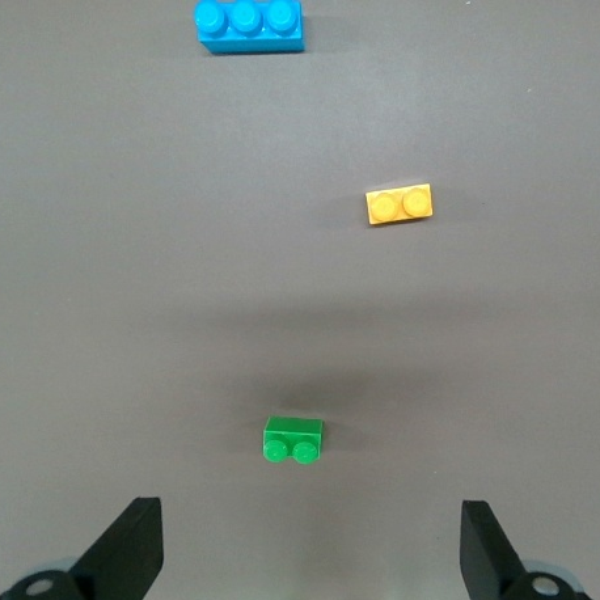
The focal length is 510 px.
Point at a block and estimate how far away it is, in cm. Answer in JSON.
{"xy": [244, 25], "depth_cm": 44.9}
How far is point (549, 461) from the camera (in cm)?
60.5
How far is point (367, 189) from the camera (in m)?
0.527
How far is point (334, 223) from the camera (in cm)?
53.5
